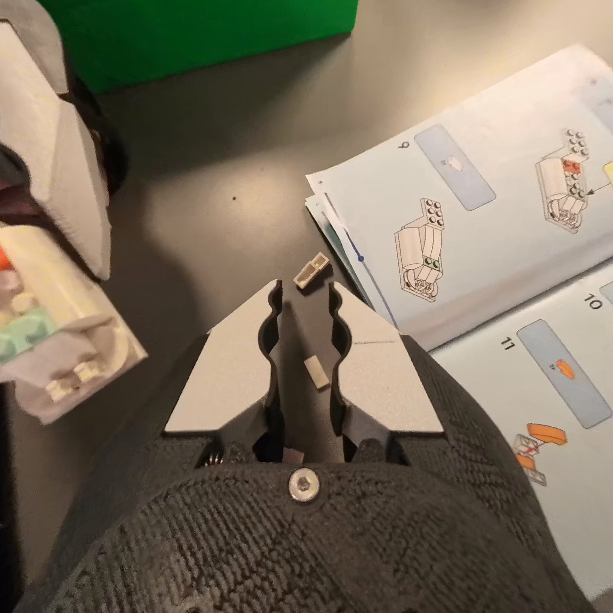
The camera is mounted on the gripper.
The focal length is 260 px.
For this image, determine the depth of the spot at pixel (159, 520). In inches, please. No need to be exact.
2 in

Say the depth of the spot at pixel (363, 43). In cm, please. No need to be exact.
20 cm

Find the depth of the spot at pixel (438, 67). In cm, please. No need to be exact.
19 cm

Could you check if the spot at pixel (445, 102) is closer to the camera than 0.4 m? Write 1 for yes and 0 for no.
1

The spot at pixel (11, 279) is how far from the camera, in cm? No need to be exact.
7 cm

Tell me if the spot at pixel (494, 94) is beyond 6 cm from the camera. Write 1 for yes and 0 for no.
1

